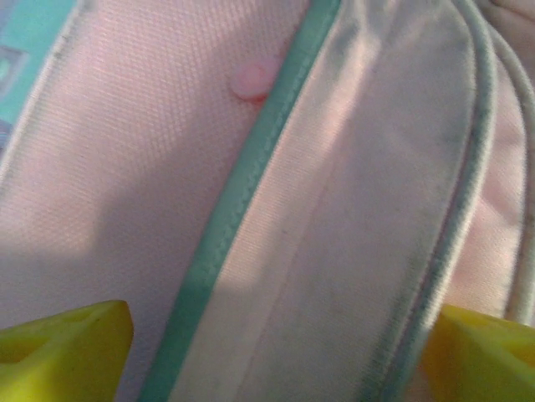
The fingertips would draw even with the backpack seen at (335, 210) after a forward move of 1.5 centimetres.
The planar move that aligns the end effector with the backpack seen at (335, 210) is 1.8 centimetres to the right and 2.8 centimetres up.
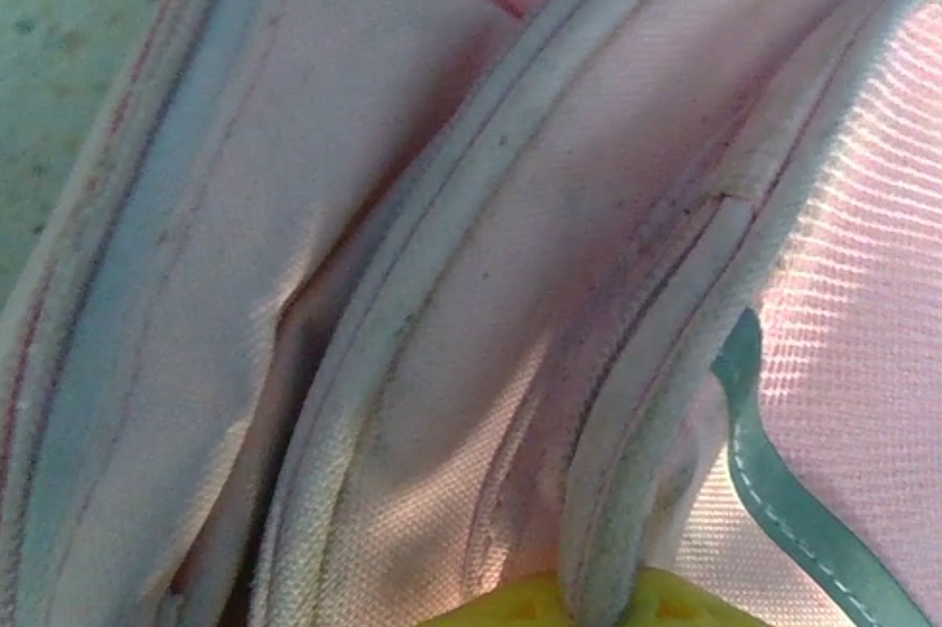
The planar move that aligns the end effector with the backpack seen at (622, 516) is 0.3 centimetres to the right and 1.8 centimetres up.
